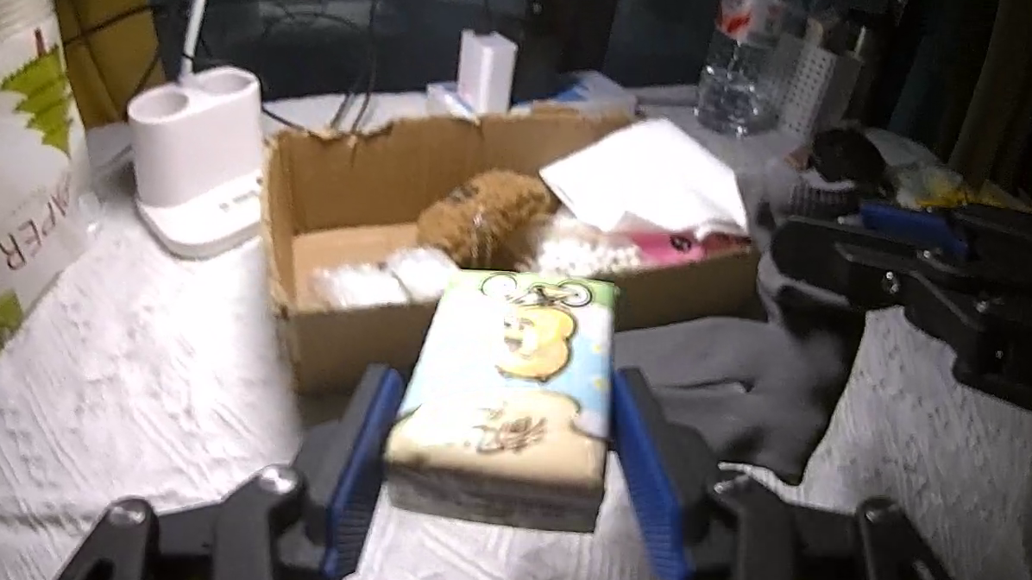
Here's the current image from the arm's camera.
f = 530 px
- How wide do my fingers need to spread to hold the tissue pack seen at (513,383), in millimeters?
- 44 millimeters.
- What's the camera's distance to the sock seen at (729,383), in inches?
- 5.2 inches.
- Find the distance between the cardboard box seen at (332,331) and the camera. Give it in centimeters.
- 18.2 centimeters.
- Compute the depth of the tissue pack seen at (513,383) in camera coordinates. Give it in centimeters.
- 11.0 centimeters.
